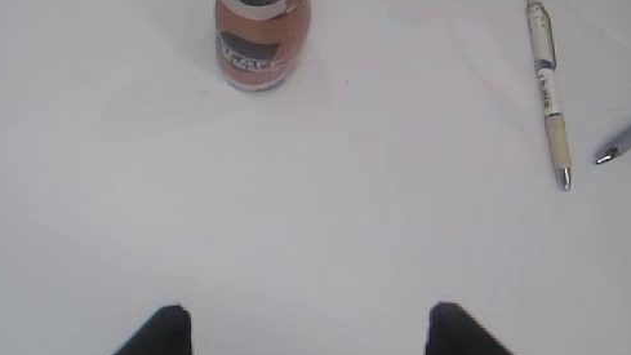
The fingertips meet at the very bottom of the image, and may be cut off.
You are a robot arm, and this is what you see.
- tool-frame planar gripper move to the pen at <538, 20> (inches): 7 right, 1 up
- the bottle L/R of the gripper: left
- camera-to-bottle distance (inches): 13
